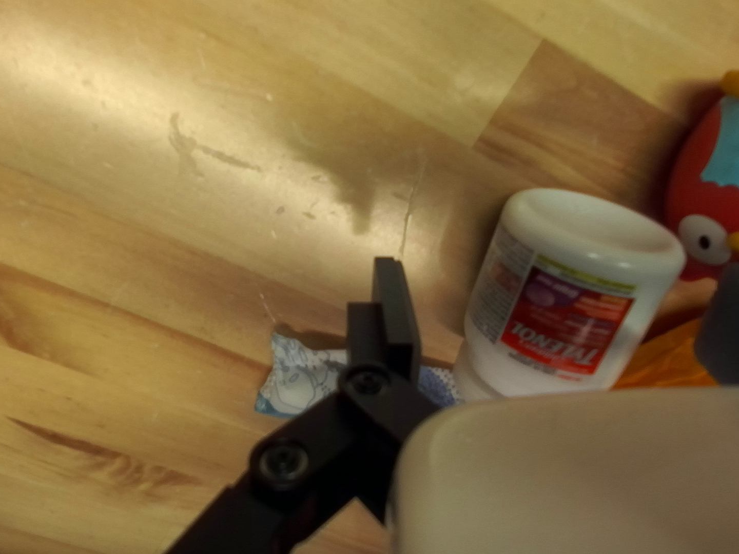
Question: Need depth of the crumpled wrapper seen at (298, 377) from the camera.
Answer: 7.7 inches.

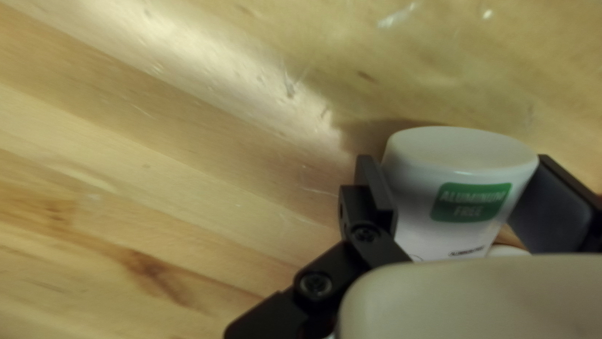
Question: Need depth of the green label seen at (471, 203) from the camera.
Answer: 5.3 inches.

